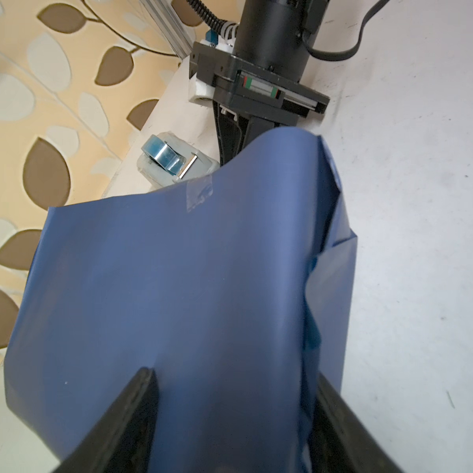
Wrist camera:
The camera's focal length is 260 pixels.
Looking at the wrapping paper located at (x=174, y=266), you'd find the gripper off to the right in this shot.
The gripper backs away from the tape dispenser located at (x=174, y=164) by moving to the right.
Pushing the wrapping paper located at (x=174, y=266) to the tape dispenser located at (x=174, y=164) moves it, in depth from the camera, farther
